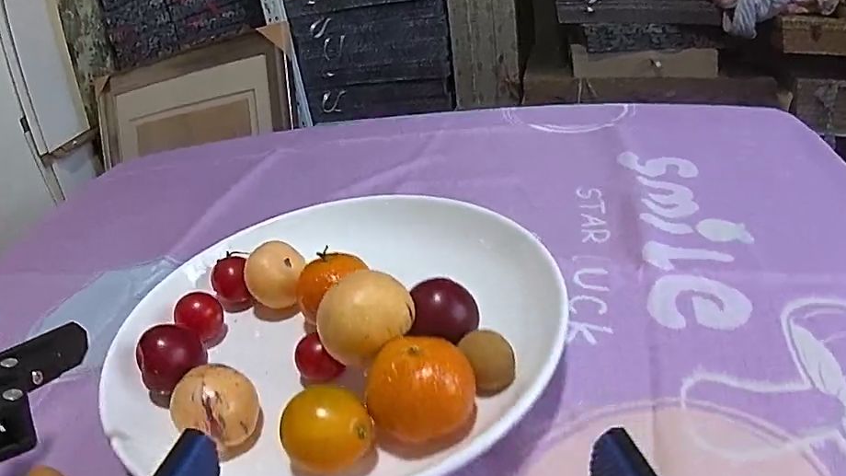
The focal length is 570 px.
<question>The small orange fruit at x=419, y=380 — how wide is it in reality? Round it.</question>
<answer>around 0.05 meters</answer>
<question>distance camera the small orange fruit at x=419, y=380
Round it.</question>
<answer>around 0.23 meters</answer>
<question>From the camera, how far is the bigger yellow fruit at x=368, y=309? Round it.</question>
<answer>around 0.26 meters</answer>
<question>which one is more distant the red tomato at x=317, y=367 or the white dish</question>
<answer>the white dish</answer>
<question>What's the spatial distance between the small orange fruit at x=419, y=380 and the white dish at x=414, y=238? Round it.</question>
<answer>around 0.17 meters</answer>
